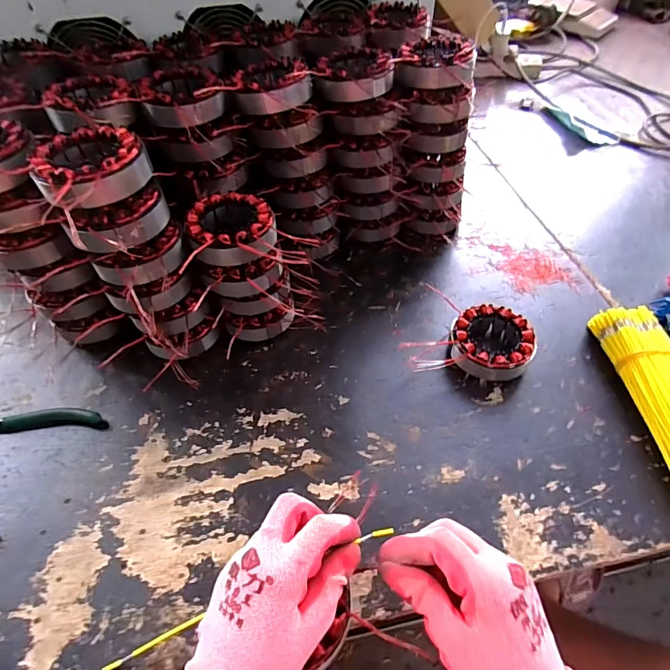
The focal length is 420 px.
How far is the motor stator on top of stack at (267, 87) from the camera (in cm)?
45.3
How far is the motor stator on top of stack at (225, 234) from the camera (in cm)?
42.0
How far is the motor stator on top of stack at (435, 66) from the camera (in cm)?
47.3
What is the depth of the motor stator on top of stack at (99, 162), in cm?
34.8
